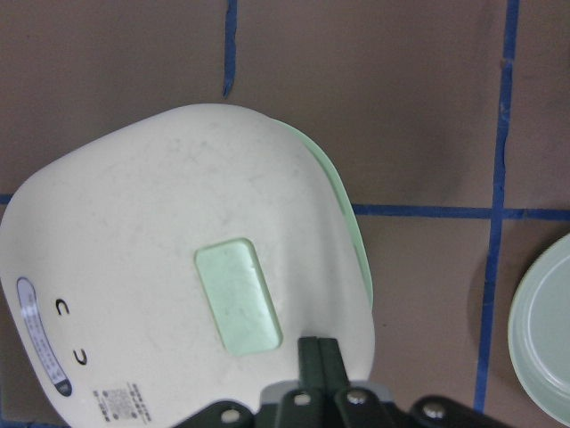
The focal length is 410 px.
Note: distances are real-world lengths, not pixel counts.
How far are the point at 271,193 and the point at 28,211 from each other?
0.132m

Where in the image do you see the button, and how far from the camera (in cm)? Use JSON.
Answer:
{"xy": [238, 297], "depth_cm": 17.5}

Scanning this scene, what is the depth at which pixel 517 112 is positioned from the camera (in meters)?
0.365

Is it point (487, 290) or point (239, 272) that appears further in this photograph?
point (487, 290)

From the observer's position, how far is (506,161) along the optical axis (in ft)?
1.214

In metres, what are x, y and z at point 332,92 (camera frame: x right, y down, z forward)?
(0.038, -0.108, 0.373)

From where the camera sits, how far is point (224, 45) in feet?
1.229

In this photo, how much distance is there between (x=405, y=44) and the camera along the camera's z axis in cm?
36.4

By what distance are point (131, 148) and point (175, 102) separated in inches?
7.90

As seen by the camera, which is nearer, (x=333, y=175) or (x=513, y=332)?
(x=333, y=175)

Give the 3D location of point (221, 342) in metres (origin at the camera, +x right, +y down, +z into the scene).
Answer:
(-0.030, 0.058, 0.182)

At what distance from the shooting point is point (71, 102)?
0.389 metres

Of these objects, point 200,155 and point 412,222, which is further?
point 412,222

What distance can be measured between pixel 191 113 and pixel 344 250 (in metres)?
0.095

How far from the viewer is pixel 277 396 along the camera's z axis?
0.118 m

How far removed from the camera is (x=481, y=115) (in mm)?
367

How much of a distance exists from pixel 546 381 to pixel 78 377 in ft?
1.274

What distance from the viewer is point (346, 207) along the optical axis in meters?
0.204
